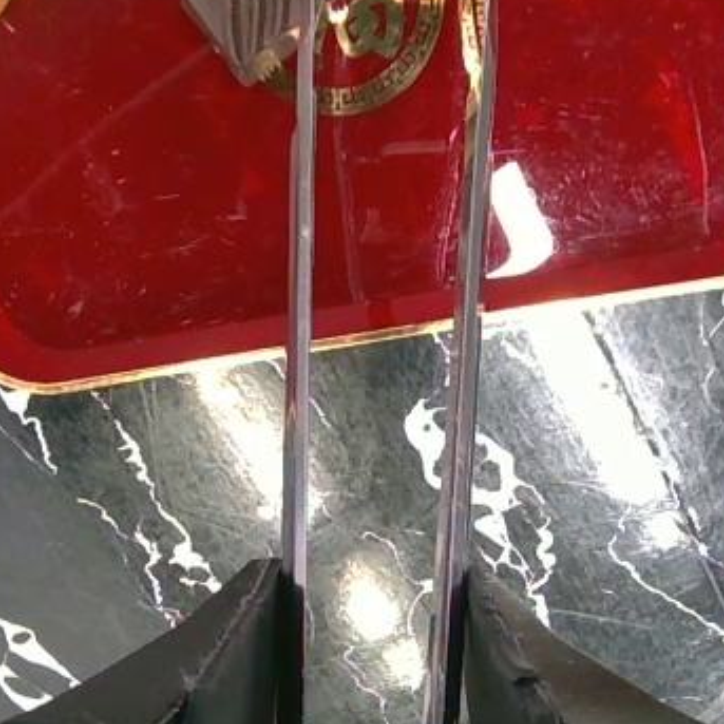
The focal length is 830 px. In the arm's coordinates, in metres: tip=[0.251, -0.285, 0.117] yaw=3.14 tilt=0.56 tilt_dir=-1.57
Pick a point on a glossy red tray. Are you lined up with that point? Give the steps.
Glossy red tray: pixel (89, 174)
Going straight down, the gripper lands at: (380, 442)
Gap right in the picture ≈ -0.080 m
Gap up in the picture ≈ 0.077 m
Picture right, in the arm's axes = (cos(yaw), sin(yaw)) = (cos(3.14), sin(3.14)) = (-1.000, 0.002)
Picture up, in the arm's axes = (-sin(yaw), cos(yaw)) = (-0.002, -1.000)
Move = gap right × picture right + gap up × picture up = -0.080 × (-1.000, 0.002) + 0.077 × (-0.002, -1.000) = (0.080, -0.077) m
Goal = tip + move = (0.251, -0.285) + (0.080, -0.077) = (0.331, -0.362) m
Distance to move = √(0.080² + (-0.077)²) = 0.111 m
Lined up (within 0.02 m)? 0.111 ≥ 0.02, so no
